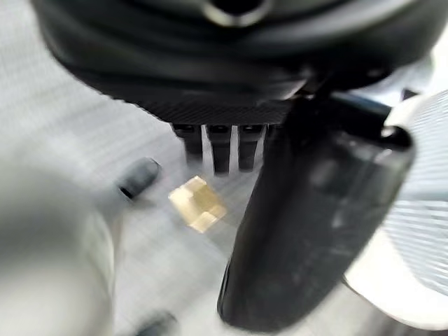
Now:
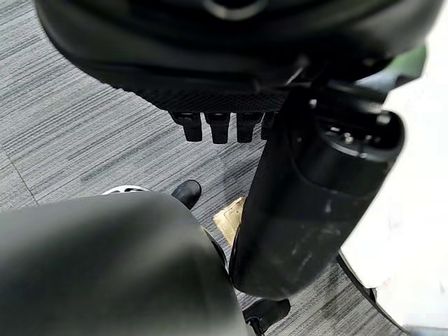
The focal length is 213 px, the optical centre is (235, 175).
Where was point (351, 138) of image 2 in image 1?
moved
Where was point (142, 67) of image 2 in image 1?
on the gripper
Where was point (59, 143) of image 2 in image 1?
out of view
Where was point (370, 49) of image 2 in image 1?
on the gripper
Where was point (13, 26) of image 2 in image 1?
out of view
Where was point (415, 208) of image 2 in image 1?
hidden
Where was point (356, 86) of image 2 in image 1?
moved
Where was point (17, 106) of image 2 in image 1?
out of view
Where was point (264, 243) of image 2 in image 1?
on the gripper
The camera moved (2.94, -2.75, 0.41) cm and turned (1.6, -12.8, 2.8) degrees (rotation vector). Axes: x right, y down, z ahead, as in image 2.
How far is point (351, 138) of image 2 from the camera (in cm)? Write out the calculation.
Match in image 1: it moved, so can't triangulate
Estimated depth ≈ 5.1 cm
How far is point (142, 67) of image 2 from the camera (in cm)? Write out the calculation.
Match in image 1: it moves with the camera, so can't triangulate
Estimated depth ≈ 5.8 cm
